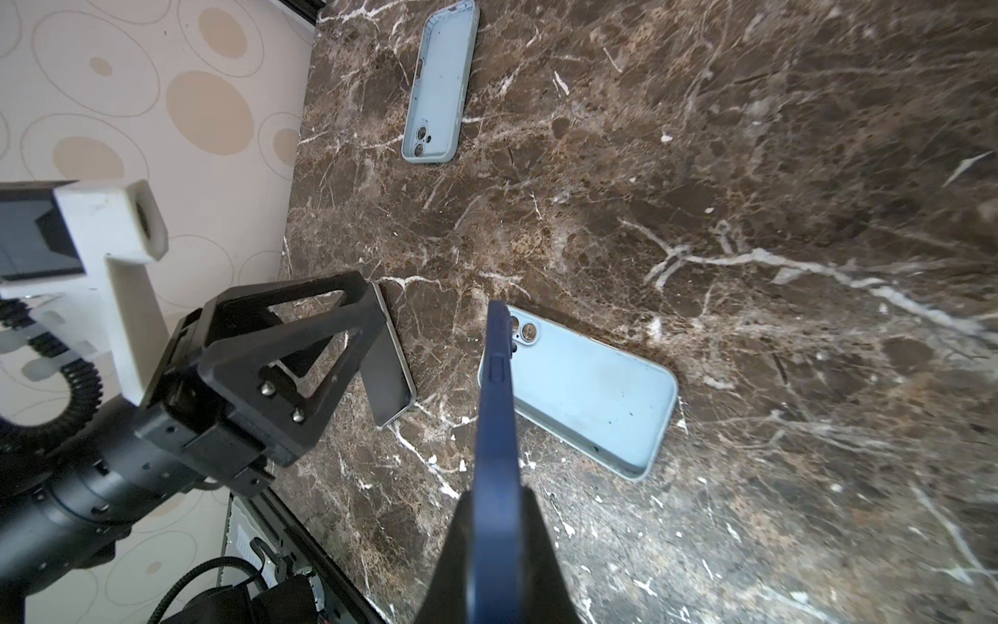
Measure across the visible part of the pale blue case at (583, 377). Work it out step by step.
True size ≈ 7.5 cm
Opposite edges: (560, 438), (598, 342)
Apparent size = √((598 − 560)² + (438 − 342)²) = 103 px
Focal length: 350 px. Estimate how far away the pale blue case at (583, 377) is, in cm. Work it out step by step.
Depth = focal length × true size / apparent size = 350 × 7.5 / 103 = 25.5 cm
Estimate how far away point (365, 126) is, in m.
0.455
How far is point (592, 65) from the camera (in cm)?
27.4
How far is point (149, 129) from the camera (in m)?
0.475
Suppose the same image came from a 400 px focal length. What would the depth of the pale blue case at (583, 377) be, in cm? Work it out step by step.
Depth = focal length × true size / apparent size = 400 × 7.5 / 103 = 29.1 cm
